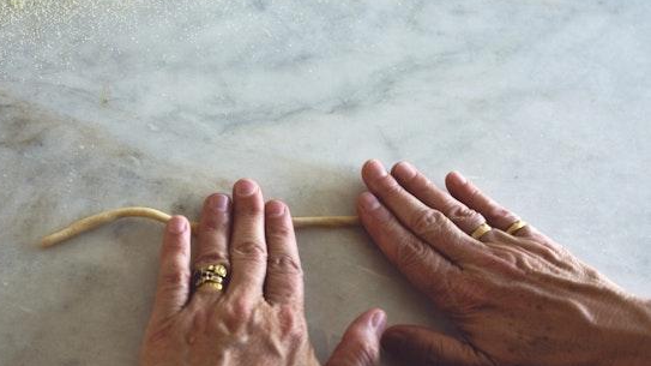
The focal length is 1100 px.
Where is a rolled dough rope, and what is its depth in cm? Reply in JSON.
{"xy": [164, 219], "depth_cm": 76.5}
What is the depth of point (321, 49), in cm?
87.9
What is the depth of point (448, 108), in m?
0.856
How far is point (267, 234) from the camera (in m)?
0.742
